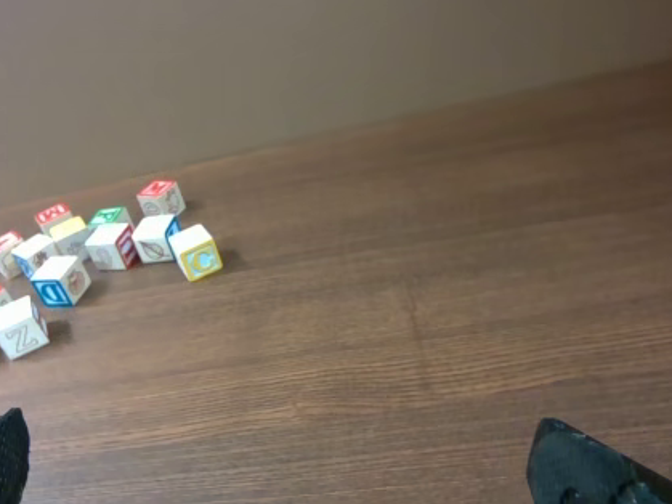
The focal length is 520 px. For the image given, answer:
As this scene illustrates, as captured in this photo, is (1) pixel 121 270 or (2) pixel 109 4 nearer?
(1) pixel 121 270

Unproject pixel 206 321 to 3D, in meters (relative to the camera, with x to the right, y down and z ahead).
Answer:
(-0.093, 0.050, 0.363)

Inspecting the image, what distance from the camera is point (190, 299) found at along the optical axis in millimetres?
387

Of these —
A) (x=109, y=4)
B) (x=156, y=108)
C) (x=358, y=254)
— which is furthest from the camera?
(x=156, y=108)

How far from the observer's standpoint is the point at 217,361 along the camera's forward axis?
33.1 cm

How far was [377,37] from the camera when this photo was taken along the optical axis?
21.56 inches

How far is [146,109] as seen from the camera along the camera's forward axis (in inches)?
21.95

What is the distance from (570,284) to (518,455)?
5.11 inches

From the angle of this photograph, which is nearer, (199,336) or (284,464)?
(284,464)

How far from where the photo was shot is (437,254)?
38.6cm

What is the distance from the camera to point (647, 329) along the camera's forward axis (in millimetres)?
302

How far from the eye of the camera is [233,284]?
0.394 m

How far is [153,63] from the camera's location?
0.531 m

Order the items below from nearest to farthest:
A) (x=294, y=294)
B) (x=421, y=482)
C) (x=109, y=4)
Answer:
(x=421, y=482) < (x=294, y=294) < (x=109, y=4)

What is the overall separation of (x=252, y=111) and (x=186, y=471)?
16.16 inches

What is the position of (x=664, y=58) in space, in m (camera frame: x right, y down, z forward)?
(0.353, -0.209, 0.600)

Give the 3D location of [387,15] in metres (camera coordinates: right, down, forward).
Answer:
(0.051, -0.241, 0.537)

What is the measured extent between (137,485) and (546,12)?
0.568m

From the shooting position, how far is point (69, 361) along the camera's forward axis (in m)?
0.350

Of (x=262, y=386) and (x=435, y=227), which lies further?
(x=435, y=227)

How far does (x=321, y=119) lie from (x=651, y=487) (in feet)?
1.808

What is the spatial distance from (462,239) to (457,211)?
4.1cm
